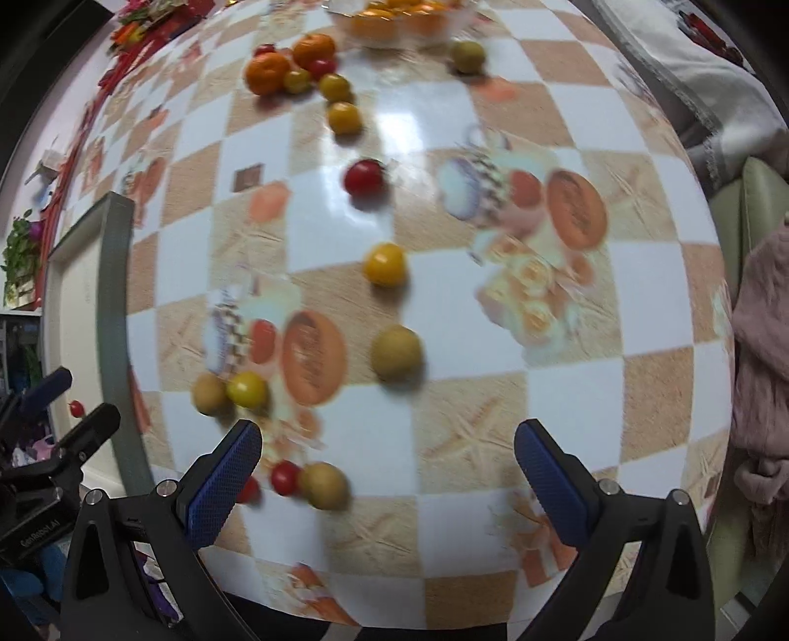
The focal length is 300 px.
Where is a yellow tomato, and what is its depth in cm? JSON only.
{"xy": [384, 263], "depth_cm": 13.8}
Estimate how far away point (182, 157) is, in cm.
18.5
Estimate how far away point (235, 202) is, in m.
0.173
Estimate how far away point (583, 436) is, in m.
0.136
